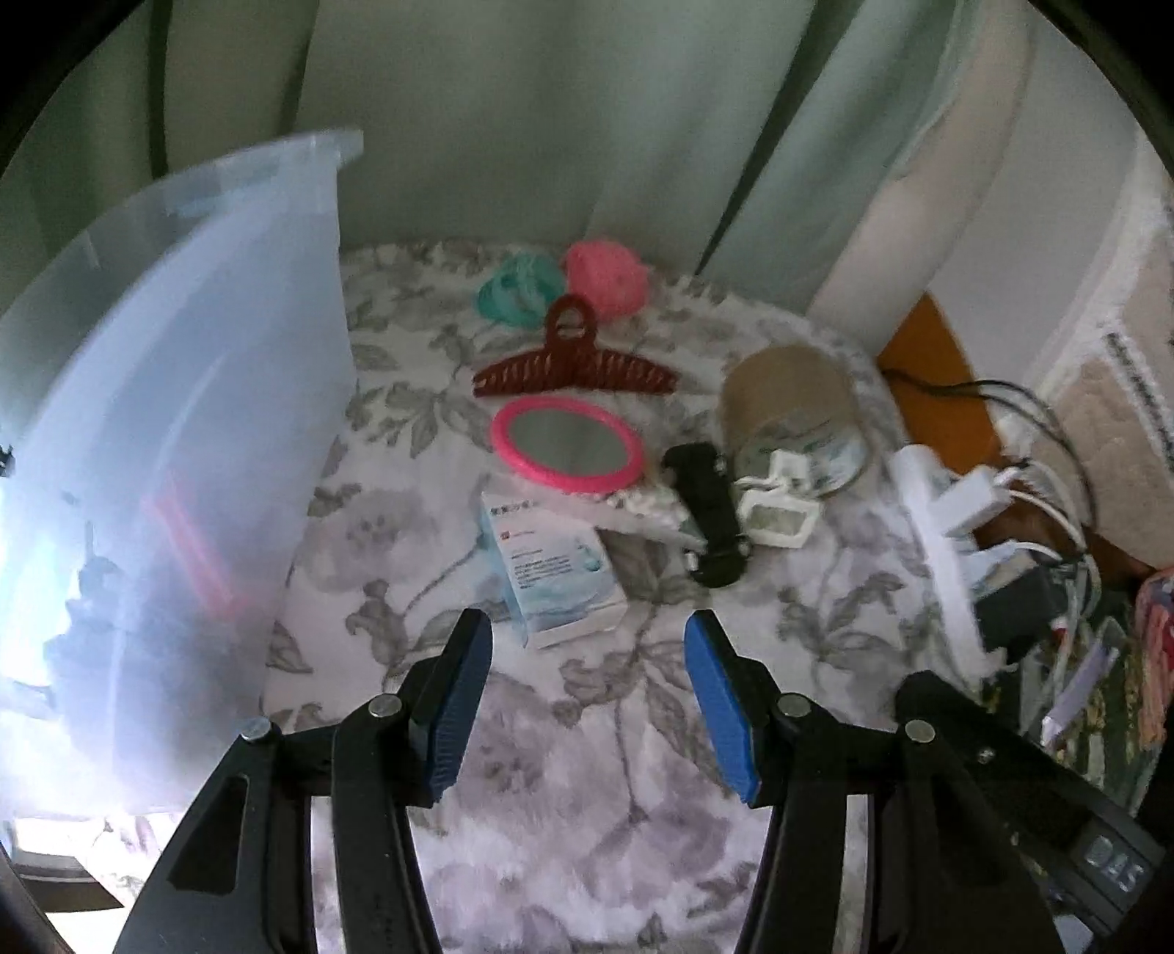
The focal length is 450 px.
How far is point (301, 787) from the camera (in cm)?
6.1
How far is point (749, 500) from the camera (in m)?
0.222
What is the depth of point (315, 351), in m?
0.184
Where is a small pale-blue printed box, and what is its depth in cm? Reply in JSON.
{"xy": [551, 573], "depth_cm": 18.7}
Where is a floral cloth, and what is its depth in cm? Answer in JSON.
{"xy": [573, 771], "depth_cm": 16.7}
